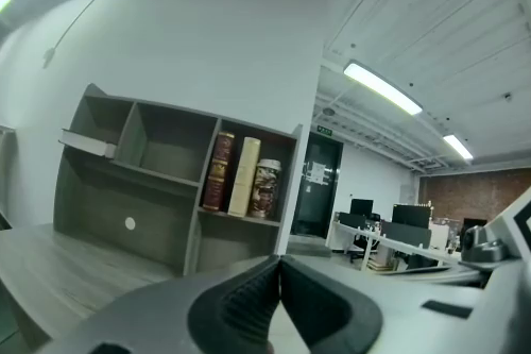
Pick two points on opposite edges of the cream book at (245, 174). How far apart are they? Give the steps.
Real size ≈ 22.1 cm
Edges: (236, 216), (253, 138)
Size in pixels = √((253 − 236)² + (216 − 138)²) = 80 px
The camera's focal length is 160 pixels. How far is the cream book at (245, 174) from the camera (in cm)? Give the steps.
Depth = focal length × real size ÷ size in pixels = 160 × 22.1 ÷ 80 = 44.2 cm
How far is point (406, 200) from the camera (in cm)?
396.5
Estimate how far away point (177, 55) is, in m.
0.55
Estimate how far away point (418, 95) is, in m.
1.84
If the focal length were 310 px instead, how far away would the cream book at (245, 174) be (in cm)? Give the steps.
Depth = focal length × real size ÷ size in pixels = 310 × 22.1 ÷ 80 = 85.6 cm
